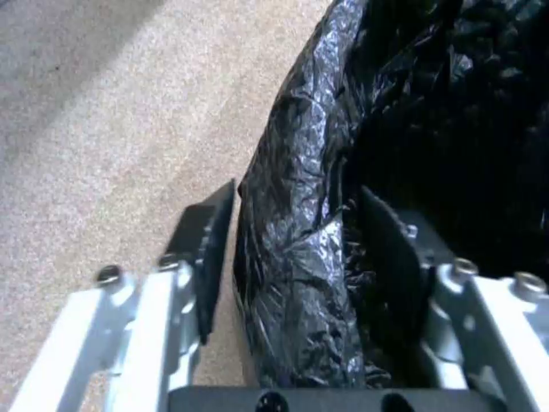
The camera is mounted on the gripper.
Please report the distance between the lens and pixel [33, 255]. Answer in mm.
About 292 millimeters.

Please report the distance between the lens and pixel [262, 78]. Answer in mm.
About 403 millimeters.

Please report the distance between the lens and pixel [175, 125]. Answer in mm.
About 358 millimeters.

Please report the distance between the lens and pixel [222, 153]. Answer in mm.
About 364 millimeters.

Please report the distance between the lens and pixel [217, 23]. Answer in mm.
About 412 millimeters.

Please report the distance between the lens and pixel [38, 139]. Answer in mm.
About 323 millimeters.

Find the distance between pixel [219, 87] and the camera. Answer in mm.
About 386 millimeters.

